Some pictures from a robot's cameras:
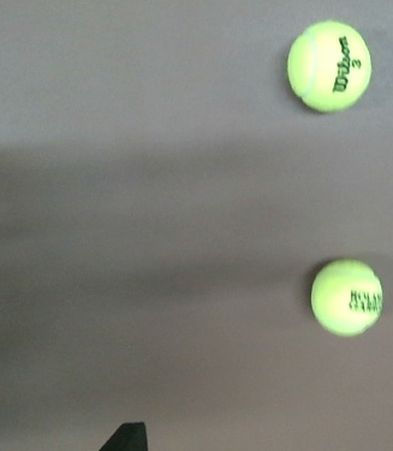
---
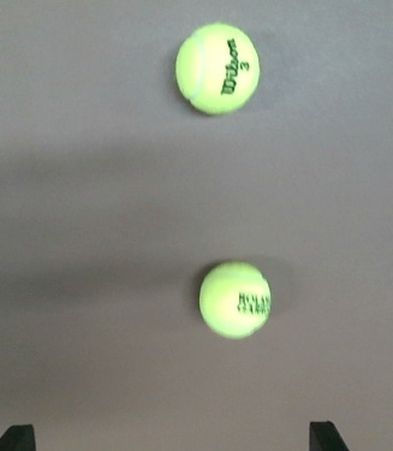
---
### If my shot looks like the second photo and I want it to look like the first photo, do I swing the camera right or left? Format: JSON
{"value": "left"}

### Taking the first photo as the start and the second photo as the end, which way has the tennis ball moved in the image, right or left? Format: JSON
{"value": "left"}

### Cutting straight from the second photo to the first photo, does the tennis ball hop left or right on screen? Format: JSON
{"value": "right"}

